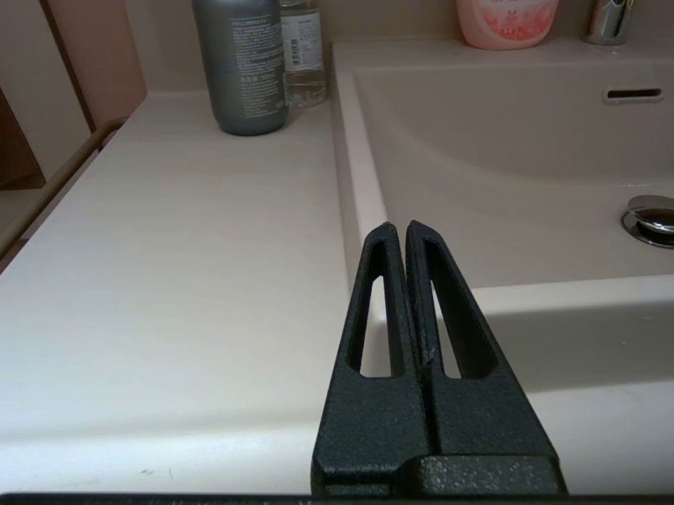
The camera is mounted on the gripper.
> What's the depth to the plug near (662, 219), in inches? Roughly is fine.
~17 inches
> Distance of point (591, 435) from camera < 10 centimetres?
no
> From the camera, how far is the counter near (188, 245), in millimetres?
~333 millimetres
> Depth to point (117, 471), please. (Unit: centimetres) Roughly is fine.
~20 centimetres
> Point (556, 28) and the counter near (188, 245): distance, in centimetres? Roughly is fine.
~48 centimetres
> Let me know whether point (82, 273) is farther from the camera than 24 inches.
no
